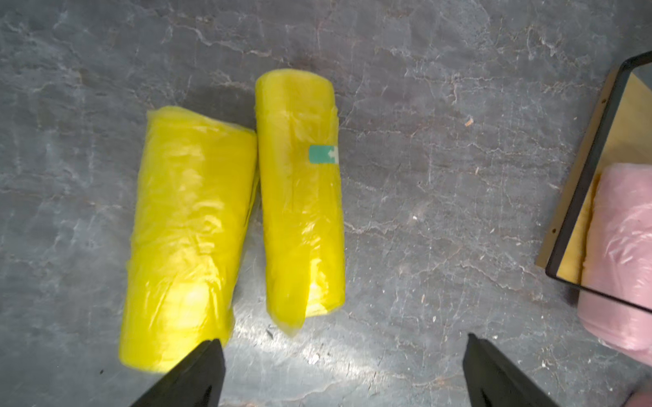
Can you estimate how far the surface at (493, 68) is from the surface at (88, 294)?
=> 34.1 cm
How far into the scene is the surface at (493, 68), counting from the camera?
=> 23.1 cm
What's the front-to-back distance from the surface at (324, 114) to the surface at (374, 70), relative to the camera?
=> 4.5 cm
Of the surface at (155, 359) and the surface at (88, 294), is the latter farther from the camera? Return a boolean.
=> true
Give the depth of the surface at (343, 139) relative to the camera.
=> 20.7 cm
